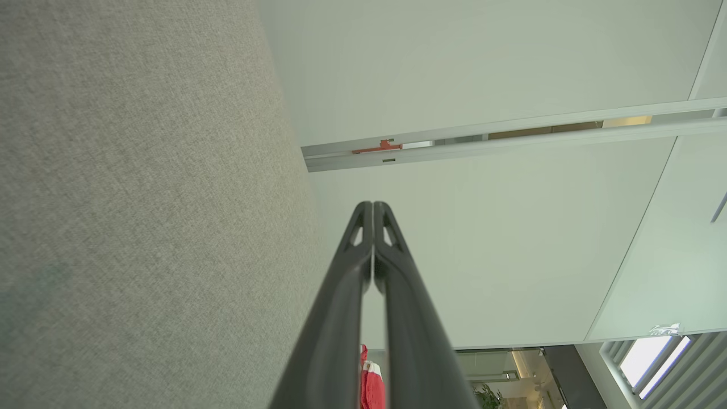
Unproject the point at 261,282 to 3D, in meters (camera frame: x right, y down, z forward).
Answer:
(-0.100, 0.087, 0.270)

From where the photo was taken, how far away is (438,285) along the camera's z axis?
1000mm

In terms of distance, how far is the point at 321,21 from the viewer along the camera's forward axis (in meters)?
0.609

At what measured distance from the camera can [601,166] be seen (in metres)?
0.728

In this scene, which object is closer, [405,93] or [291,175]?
[291,175]

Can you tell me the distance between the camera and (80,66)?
5.15 inches

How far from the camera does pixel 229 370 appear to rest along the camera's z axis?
21.6 cm

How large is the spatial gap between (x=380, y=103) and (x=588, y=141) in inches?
21.42

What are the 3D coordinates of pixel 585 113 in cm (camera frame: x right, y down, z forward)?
(54.9, -19.9, 66.9)

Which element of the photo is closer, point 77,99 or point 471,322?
point 77,99

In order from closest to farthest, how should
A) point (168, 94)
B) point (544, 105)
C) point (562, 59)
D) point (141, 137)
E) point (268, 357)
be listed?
point (141, 137) < point (168, 94) < point (268, 357) < point (562, 59) < point (544, 105)

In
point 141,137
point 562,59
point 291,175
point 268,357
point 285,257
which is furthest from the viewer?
point 562,59

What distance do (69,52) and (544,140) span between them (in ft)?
2.781

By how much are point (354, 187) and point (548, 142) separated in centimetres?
53.0

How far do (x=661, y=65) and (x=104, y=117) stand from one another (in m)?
0.979

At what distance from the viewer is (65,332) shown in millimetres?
117

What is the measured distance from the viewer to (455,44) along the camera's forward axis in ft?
2.015

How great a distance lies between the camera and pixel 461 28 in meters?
0.596

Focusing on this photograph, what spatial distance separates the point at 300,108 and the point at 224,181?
0.529m

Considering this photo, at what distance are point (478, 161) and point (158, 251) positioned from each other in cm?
73.8

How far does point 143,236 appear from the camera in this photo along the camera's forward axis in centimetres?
15.8

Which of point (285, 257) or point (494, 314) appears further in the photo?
point (494, 314)

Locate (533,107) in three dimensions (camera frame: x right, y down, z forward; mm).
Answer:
(417, -214, 673)
